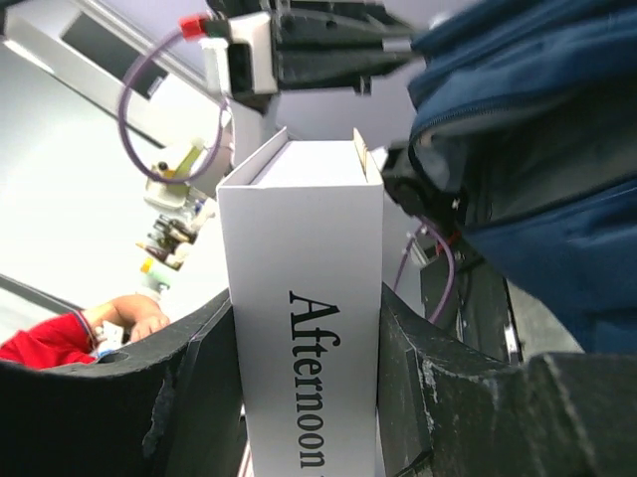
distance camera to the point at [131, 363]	7 cm
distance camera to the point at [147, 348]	8 cm
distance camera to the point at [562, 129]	23 cm
